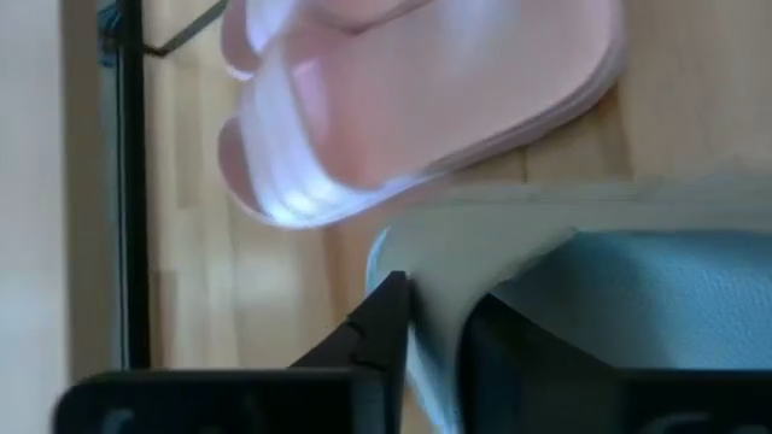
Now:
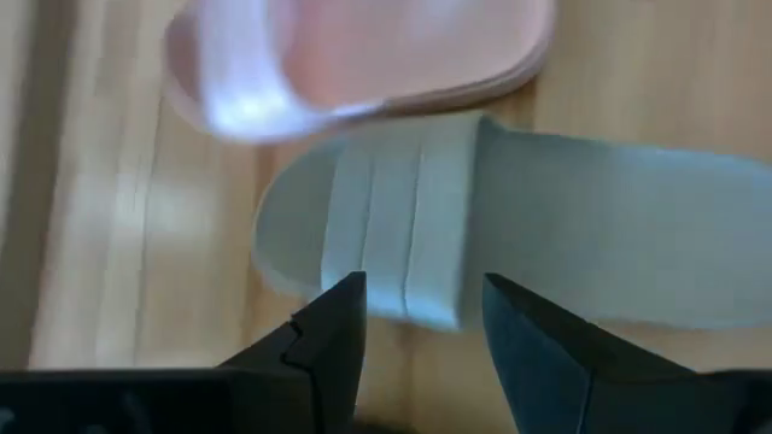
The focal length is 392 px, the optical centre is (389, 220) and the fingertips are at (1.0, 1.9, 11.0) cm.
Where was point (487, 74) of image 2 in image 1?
[550, 101]
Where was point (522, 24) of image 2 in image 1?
[585, 34]
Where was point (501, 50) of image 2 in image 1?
[563, 64]
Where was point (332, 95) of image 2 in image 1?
[375, 172]
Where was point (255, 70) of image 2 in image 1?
[297, 167]
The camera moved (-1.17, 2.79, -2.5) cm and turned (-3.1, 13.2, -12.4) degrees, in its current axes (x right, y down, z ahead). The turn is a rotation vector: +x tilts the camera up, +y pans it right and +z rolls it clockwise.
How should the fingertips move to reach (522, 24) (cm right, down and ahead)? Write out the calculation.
Match in image 1: (585, 34)
Lens distortion: small
With the camera's turn undone = (585, 34) rotated by (3.1, -13.2, 12.4) degrees = (520, 60)
Shift in y = 60 - 24 = 36 px
Pixels from centre = 60 - 220 = -160 px
Depth = (focal length · move down - pixels from centre · move ahead) / shift = (392 · 2.79 - (-160) · (-2.5)) / 36 = (1093.68 - 400) / 36 = 693.68 / 36 = 19.3 cm
Right of the camera = (x - centre x) · depth / focal length = (522 - 389) · 19.3 / 392 = 6.5 cm
Down from the camera = (y - centre y) · depth / focal length = (24 - 220) · 19.3 / 392 = -9.7 cm
From the fingertips = (right, down, depth) - fingertips = (6.5, -9.7, 19.3) - (1.0, 1.9, 11.0) = (5.5, -11.6, 8.3) cm
Between the fingers? no
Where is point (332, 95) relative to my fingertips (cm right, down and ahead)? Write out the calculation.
Match in image 1: (375, 172)
Lens distortion: small
With the camera's turn undone = (375, 172) rotated by (3.1, -13.2, 12.4) degrees = (296, 136)
Shift in y = 136 - 95 = 41 px
Pixels from centre = 136 - 220 = -84 px
Depth = (focal length · move down - pixels from centre · move ahead) / shift = (392 · 2.79 - (-84) · (-2.5)) / 41 = (1093.68 - 210) / 41 = 883.68 / 41 = 21.6 cm
Right of the camera = (x - centre x) · depth / focal length = (332 - 389) · 21.6 / 392 = -3.1 cm
Down from the camera = (y - centre y) · depth / focal length = (95 - 220) · 21.6 / 392 = -6.9 cm
From the fingertips = (right, down, depth) - fingertips = (-3.1, -6.9, 21.6) - (1.0, 1.9, 11.0) = (-4.1, -8.8, 10.6) cm
Between the fingers? no
